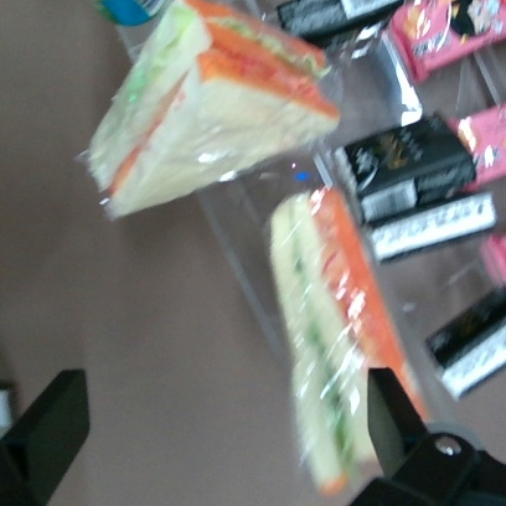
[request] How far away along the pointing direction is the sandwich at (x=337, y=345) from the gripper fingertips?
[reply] Approx. 2.3 inches.
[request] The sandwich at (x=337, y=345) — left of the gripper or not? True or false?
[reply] False
